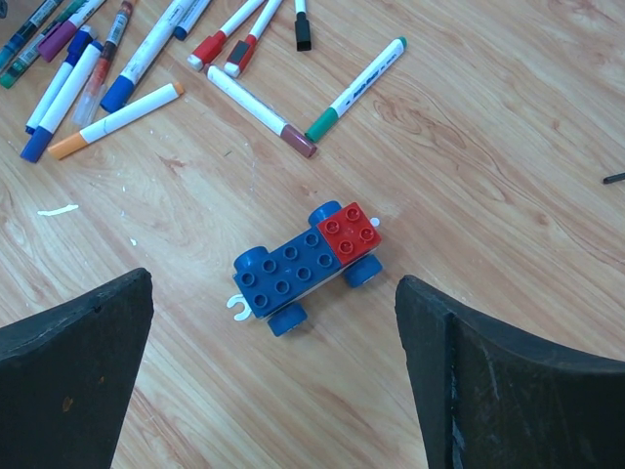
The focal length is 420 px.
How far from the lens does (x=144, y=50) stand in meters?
0.352

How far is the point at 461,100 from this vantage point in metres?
0.354

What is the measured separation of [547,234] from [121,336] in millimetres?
312

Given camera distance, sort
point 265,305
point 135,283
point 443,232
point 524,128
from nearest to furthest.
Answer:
1. point 135,283
2. point 265,305
3. point 443,232
4. point 524,128

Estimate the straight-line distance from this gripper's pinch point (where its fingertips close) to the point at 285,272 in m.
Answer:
0.119

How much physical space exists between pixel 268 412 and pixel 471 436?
226 mm

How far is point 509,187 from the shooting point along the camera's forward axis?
13.16 inches

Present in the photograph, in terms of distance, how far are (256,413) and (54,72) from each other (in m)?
0.341

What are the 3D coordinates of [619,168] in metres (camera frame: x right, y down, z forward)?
(0.240, -0.052, 0.338)

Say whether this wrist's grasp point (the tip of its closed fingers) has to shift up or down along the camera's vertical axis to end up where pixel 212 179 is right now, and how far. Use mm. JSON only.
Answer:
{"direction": "up", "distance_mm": 62}

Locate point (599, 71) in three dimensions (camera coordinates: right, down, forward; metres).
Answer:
(0.240, -0.137, 0.361)

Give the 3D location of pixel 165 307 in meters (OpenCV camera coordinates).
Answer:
(-0.111, 0.055, 0.309)

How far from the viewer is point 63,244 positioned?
0.321 metres

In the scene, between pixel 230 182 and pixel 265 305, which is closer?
pixel 265 305

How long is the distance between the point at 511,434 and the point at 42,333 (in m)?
0.094

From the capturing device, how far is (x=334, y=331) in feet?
1.000

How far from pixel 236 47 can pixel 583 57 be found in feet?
0.969

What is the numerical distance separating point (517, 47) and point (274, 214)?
0.255m

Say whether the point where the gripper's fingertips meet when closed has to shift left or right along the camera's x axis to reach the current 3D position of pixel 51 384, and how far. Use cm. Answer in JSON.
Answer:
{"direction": "left", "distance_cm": 4.0}

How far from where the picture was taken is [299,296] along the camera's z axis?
281 millimetres

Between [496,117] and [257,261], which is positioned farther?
[496,117]

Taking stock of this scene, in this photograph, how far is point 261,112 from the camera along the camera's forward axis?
1.117 feet

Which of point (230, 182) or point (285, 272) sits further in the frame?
point (230, 182)

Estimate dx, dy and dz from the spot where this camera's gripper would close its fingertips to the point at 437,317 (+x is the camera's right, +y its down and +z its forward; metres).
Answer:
(0.046, 0.004, -0.042)

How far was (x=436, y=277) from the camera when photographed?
0.316m

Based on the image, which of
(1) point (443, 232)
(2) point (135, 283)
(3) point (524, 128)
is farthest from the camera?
(3) point (524, 128)

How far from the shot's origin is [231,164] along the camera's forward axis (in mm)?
339
